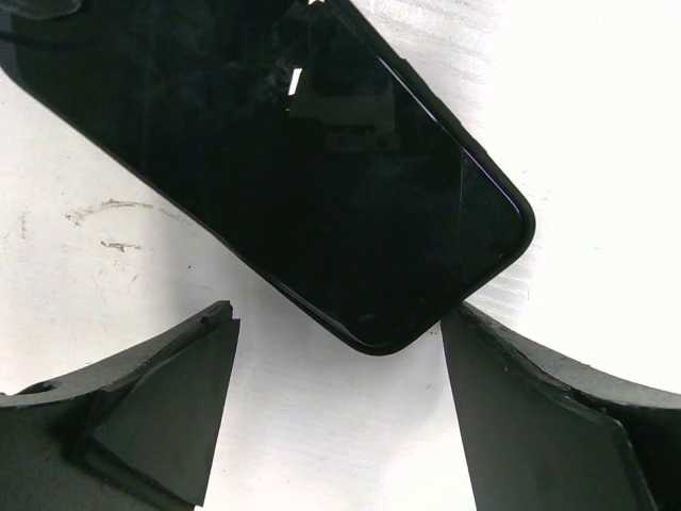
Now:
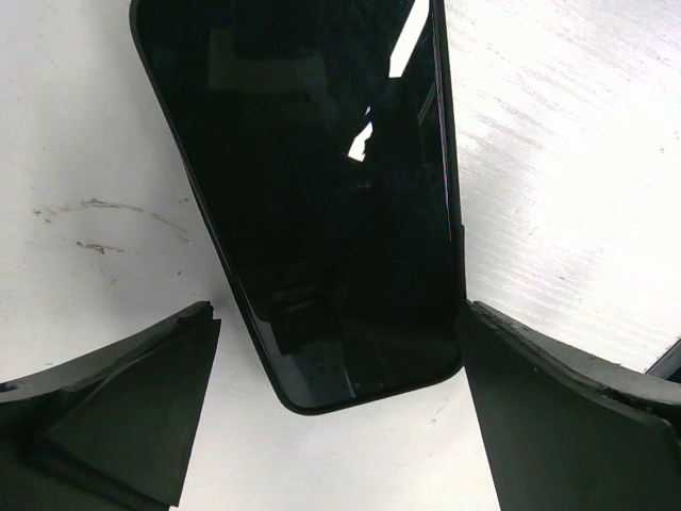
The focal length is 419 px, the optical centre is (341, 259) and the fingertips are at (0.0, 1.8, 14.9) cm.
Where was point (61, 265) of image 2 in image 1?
[90, 265]
